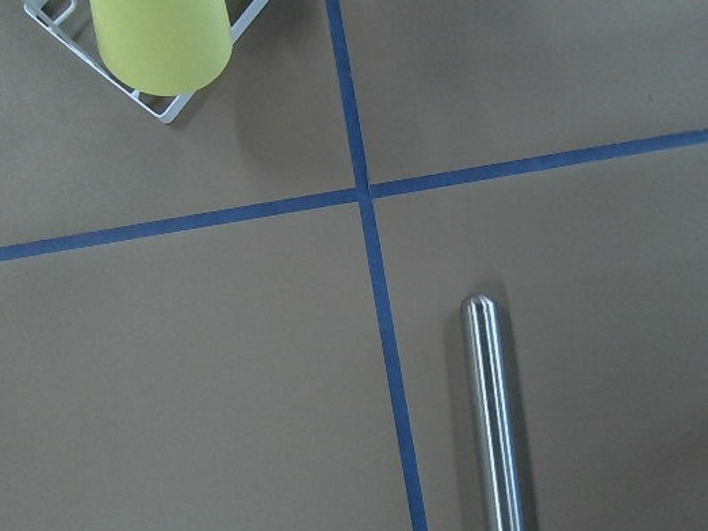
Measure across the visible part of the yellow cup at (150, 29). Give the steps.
Actual size: about 6.9 cm
Edges: (95, 29), (229, 29)
Apparent size = 229 - 95 = 134 px
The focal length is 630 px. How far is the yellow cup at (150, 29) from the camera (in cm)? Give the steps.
Distance = focal length * actual size / apparent size = 630 * 6.9 / 134 = 32.4 cm
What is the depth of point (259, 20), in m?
0.44
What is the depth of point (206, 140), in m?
0.44
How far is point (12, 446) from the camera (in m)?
0.43
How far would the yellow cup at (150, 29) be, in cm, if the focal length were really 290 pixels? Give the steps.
Distance = focal length * actual size / apparent size = 290 * 6.9 / 134 = 14.9 cm
